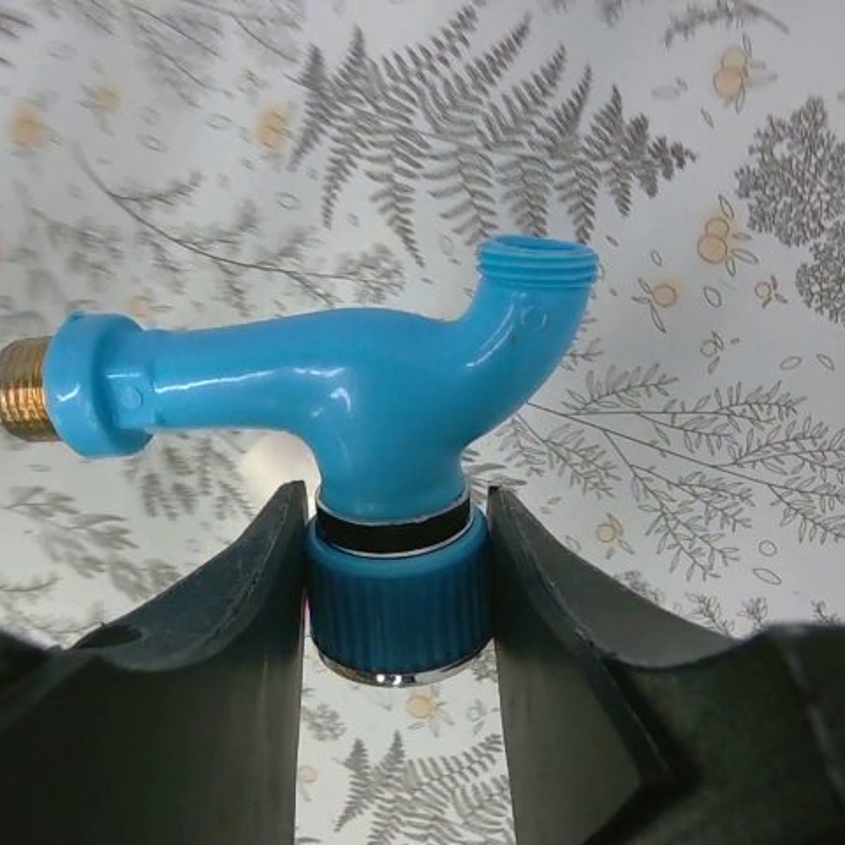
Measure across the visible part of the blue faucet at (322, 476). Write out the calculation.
Physical span ≈ 6.5 cm
Opposite edges: (293, 317), (359, 679)
Span in the image = sqrt((359 - 293)^2 + (679 - 317)^2) = 368 px
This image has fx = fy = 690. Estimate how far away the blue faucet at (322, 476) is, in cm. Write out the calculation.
Depth = focal length * physical span / span in the image = 690 * 6.5 / 368 = 12.2 cm
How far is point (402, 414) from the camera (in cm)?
11.6
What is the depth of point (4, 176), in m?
0.311
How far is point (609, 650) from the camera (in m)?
0.067
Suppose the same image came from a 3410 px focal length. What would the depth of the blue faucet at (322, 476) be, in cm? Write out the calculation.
Depth = focal length * physical span / span in the image = 3410 * 6.5 / 368 = 60.2 cm
